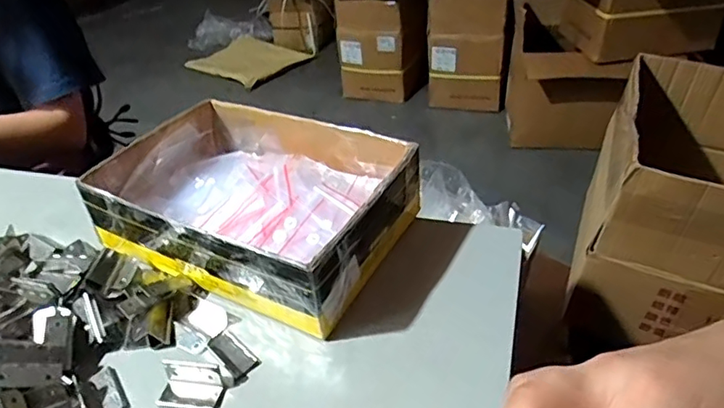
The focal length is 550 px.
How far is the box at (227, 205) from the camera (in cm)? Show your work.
Edge pixels: (90, 169), (364, 285)
Actual size ≈ 26.9 cm
Size in pixels = √((364 - 90)² + (285 - 169)²) = 298 px
Depth = focal length · actual size / size in pixels = 550 · 26.9 / 298 = 49.6 cm
